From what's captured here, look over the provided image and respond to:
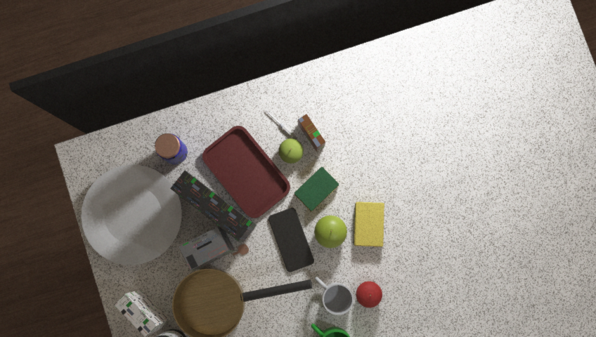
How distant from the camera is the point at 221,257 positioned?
1919 millimetres

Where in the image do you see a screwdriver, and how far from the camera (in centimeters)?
(284, 127), 198.0 centimeters

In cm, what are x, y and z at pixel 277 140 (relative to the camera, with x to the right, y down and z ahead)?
(-5.1, -7.3, 198.8)

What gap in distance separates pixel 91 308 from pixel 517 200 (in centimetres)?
157.5

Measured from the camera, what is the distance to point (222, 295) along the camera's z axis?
1.94m

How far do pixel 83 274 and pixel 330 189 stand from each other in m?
1.24

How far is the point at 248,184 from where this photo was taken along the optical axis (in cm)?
197.2

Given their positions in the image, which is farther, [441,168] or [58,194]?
[58,194]

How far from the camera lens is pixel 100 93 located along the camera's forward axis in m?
2.06

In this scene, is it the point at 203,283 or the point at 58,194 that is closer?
the point at 203,283

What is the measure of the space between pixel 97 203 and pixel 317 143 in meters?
0.57

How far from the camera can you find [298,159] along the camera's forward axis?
76.40 inches

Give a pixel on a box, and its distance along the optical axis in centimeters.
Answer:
(142,312), 175.3 centimeters

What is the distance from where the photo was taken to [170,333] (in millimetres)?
1831

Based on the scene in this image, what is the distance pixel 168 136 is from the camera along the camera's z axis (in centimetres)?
185.7

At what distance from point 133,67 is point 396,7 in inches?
29.82

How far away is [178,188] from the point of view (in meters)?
1.80

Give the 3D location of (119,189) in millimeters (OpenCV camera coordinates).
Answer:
(-452, 54, 1969)
